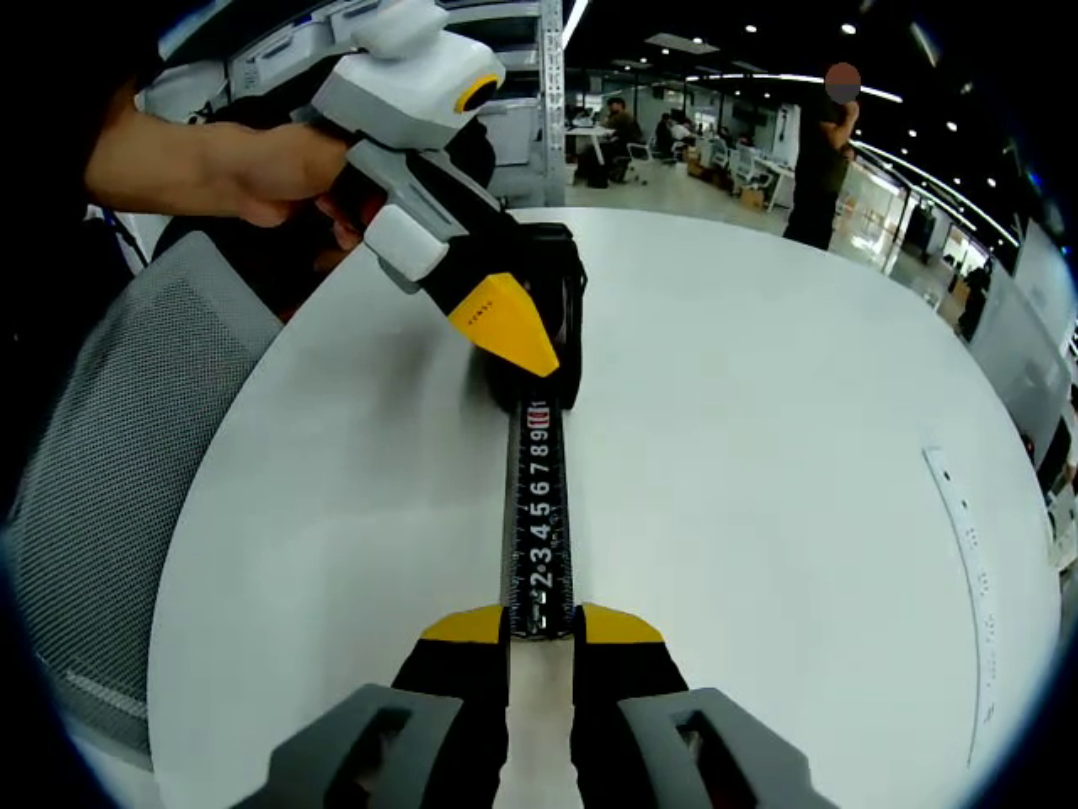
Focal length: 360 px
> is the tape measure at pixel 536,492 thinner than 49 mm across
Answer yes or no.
yes
